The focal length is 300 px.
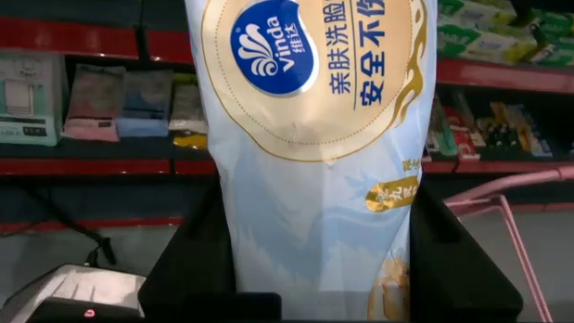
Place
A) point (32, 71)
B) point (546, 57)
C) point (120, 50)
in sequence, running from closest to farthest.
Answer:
1. point (120, 50)
2. point (546, 57)
3. point (32, 71)

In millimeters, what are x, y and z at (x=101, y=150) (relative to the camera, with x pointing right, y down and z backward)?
(-460, -26, -750)

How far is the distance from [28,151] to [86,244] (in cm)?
50.2

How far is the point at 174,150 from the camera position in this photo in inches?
31.16

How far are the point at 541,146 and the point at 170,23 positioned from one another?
48.68 inches

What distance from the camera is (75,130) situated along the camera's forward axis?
2.396 feet

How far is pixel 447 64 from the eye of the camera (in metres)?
0.525

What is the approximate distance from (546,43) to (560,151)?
75.8 centimetres

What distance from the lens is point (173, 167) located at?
0.797 metres

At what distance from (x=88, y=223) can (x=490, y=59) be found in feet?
4.102

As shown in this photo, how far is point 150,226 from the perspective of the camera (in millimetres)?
1131

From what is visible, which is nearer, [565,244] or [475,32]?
[475,32]

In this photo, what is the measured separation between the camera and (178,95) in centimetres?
82.1

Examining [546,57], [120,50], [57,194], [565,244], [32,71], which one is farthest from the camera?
[565,244]

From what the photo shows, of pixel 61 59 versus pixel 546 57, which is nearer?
pixel 546 57

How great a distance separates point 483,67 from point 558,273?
1.619 metres

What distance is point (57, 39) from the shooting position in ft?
1.303

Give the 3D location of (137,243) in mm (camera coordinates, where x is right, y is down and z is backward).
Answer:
(-563, 311, -1139)

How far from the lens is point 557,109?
3.762 feet

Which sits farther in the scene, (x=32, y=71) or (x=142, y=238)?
(x=142, y=238)

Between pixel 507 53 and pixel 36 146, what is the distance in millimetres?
1007

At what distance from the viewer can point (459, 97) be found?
107.1cm

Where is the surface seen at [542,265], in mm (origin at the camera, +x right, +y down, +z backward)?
(1292, 529, -1544)
